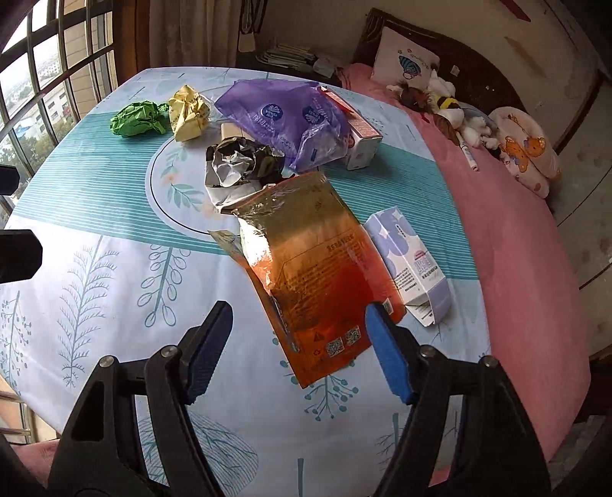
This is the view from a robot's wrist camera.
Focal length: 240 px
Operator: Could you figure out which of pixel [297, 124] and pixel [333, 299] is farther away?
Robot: pixel [297, 124]
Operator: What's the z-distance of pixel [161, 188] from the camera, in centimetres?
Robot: 20.9 cm
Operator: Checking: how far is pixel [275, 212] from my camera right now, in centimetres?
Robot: 17.5 cm
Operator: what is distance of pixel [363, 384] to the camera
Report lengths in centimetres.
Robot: 15.8 cm
